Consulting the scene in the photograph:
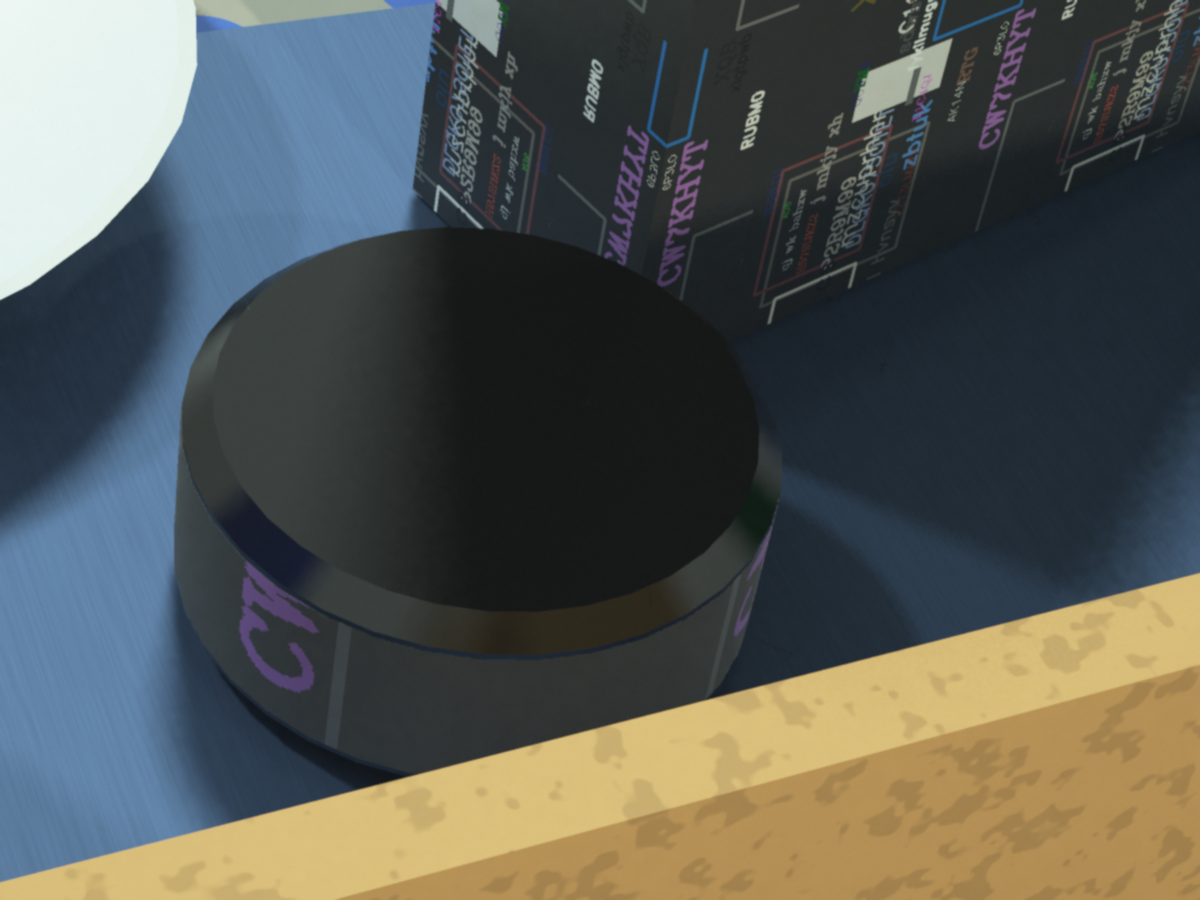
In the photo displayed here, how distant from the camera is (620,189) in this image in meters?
0.467

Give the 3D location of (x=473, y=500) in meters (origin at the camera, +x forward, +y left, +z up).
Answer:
(0.418, 0.017, -0.007)

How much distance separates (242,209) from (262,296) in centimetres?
6.9

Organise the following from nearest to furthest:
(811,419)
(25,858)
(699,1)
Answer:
(25,858) < (699,1) < (811,419)

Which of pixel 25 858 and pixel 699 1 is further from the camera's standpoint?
pixel 699 1

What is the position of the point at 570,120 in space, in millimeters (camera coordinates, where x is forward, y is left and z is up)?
(471, 5, 50)

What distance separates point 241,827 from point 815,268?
30.9 centimetres

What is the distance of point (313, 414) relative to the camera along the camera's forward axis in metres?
0.426

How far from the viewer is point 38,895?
198mm

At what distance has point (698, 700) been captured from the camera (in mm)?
435

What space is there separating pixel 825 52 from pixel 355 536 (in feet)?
0.365

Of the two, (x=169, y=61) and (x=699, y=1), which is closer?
(x=699, y=1)

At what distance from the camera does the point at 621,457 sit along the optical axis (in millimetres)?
428

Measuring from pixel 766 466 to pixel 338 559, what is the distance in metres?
0.065

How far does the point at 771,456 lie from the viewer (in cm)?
43.5

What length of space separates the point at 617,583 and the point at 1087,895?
0.561ft

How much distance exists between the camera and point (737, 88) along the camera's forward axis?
455 mm

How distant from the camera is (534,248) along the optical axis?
457 millimetres

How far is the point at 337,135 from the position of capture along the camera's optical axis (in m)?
0.525

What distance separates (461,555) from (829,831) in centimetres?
19.3

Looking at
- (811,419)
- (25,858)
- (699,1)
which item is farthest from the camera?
(811,419)

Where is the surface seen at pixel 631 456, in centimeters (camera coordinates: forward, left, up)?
(42.8, -0.4, -0.1)

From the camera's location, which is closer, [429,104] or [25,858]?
[25,858]
